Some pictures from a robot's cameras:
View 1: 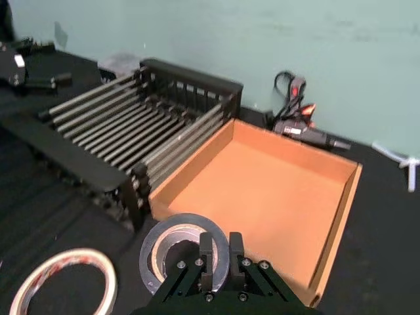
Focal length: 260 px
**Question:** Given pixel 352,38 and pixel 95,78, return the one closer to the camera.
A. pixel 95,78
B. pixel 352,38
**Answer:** B.

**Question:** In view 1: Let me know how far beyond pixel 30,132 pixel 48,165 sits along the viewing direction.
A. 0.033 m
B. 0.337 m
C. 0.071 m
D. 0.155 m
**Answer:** C.

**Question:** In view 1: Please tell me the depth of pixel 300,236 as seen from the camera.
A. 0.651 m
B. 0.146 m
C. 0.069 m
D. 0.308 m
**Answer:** D.

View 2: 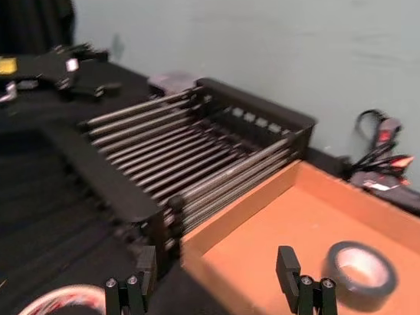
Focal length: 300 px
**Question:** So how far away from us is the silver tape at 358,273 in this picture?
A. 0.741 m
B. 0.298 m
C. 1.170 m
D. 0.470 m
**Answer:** B.

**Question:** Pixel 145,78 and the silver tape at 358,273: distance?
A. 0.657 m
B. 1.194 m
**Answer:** A.

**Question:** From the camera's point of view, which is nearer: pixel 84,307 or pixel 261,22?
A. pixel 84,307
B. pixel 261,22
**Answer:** A.

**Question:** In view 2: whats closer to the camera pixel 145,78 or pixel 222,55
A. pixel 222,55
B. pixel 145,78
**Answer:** A.

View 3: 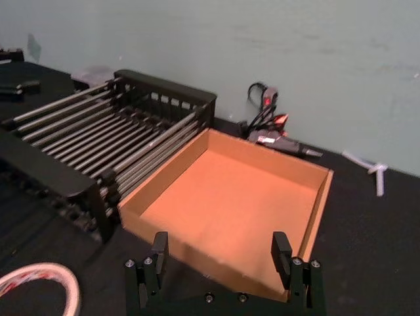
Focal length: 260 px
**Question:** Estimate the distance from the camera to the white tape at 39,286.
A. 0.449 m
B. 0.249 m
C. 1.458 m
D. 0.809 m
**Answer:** B.

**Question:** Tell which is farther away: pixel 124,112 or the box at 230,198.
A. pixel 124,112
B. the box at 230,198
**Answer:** A.

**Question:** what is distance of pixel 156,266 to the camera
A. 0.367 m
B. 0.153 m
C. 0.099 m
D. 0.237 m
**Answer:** B.

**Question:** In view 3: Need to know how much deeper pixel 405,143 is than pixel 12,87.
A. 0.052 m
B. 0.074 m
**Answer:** A.

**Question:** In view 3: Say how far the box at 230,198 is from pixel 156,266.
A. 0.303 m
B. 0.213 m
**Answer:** B.

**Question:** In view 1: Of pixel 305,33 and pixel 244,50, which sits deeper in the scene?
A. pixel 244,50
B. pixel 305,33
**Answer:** A.

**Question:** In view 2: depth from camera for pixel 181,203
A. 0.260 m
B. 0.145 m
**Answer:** A.

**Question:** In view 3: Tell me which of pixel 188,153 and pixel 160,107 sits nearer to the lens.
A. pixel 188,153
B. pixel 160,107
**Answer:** A.

